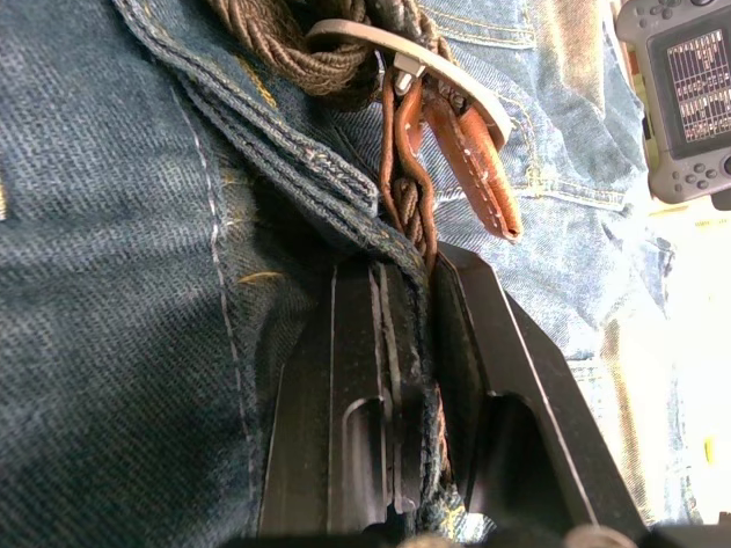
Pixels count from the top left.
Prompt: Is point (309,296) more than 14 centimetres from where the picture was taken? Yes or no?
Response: No

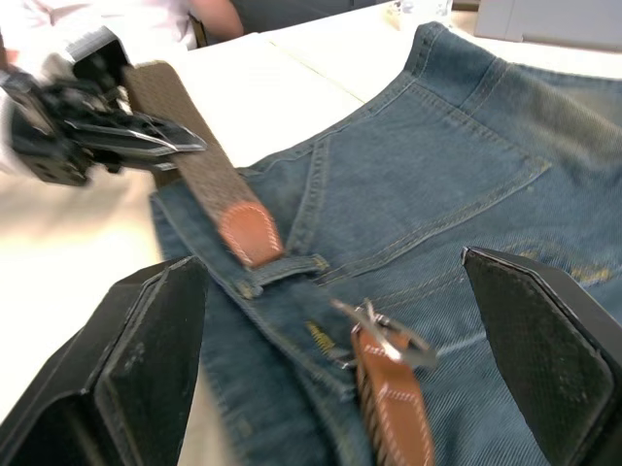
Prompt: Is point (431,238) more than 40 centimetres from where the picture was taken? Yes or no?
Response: No

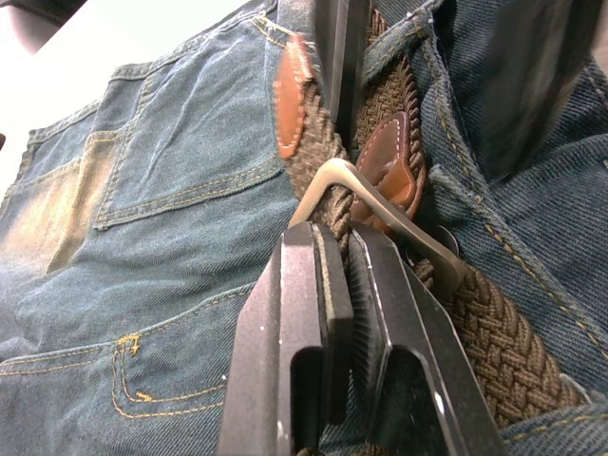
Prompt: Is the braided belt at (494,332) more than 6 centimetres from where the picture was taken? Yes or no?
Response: Yes

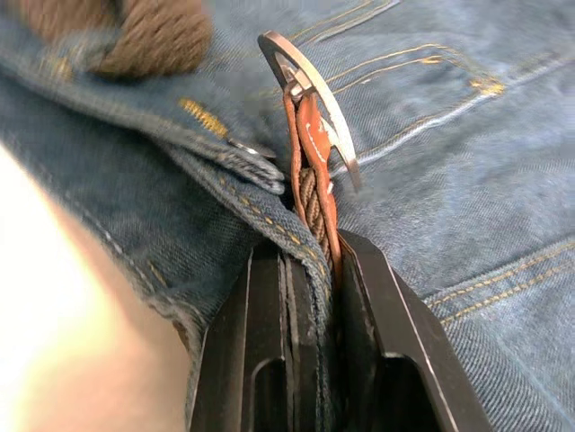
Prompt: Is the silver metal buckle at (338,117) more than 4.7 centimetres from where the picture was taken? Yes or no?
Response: Yes

